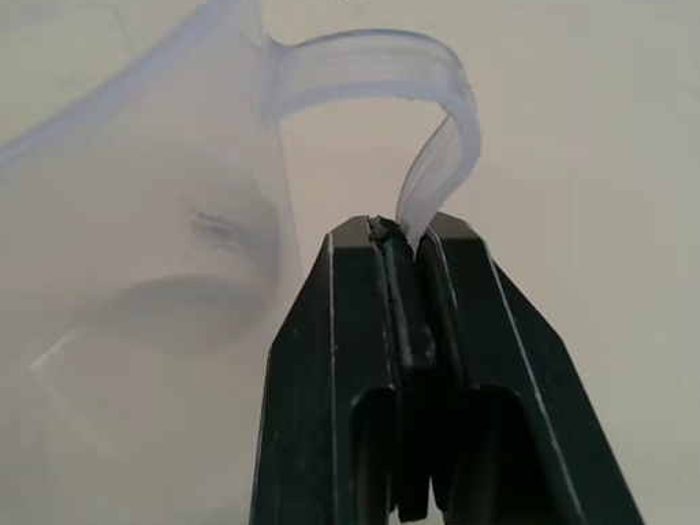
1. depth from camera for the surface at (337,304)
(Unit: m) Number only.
0.064
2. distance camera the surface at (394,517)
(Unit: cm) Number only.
7.0
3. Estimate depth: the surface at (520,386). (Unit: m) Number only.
0.056
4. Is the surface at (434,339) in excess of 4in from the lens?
no
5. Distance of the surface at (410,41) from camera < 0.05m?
no
